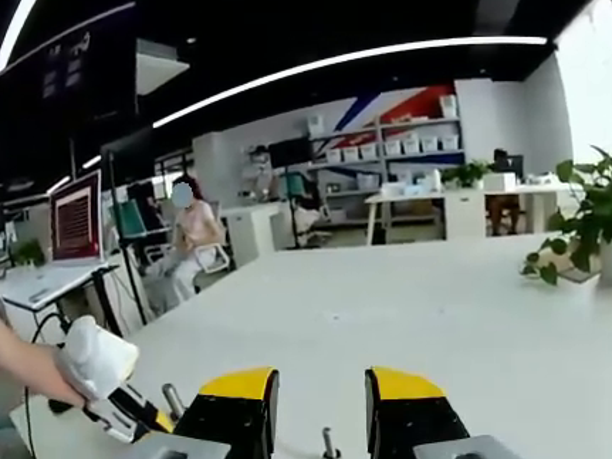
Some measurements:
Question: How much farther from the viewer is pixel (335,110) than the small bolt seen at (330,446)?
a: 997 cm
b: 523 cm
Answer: b

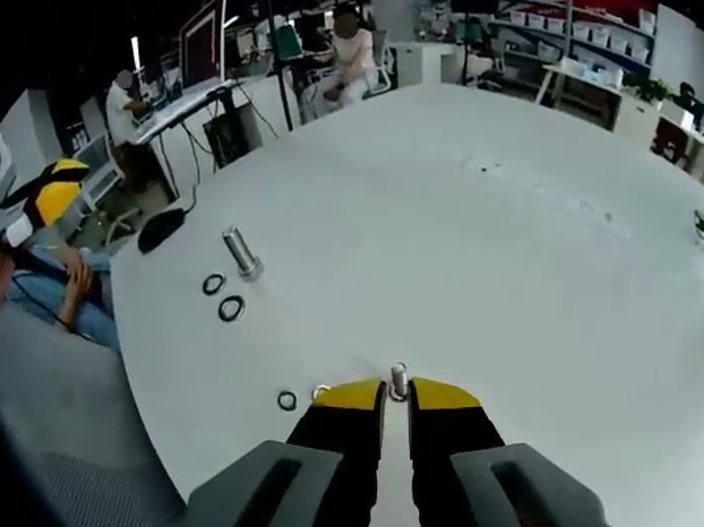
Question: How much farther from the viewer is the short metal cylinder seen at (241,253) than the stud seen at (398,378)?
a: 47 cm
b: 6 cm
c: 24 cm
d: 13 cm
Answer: d

